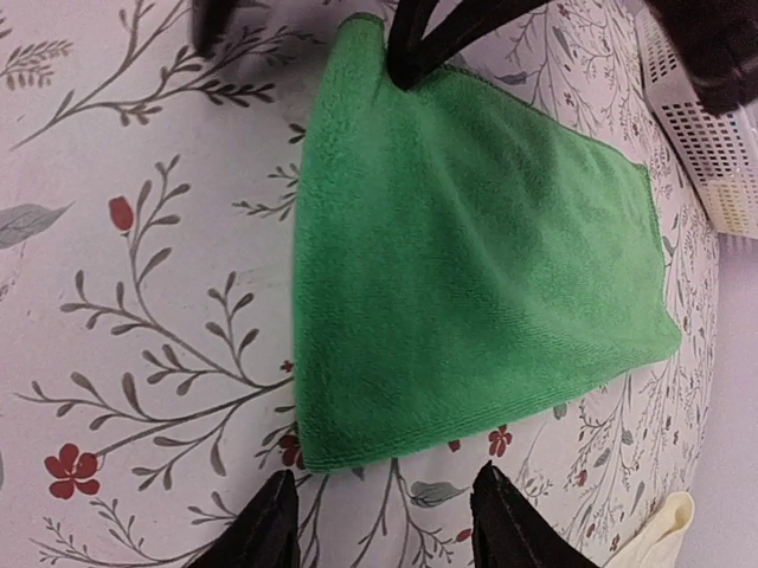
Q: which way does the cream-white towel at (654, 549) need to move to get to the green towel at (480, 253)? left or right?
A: left
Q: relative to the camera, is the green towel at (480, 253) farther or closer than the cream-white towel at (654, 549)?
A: closer
